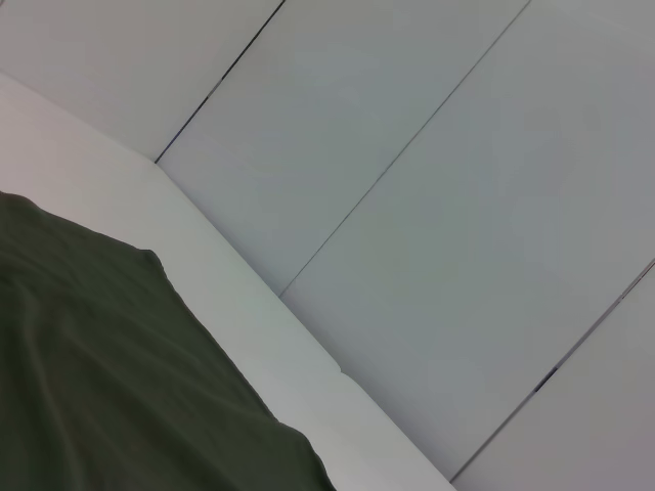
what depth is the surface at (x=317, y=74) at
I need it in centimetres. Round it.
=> 112 centimetres
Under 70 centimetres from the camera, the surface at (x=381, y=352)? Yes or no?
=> No
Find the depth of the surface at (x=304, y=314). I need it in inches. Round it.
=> 40 inches
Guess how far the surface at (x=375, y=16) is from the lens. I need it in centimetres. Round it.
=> 110 centimetres
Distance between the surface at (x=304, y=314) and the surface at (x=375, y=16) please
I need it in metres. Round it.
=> 0.54 metres
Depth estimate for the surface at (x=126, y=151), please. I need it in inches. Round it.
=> 43 inches
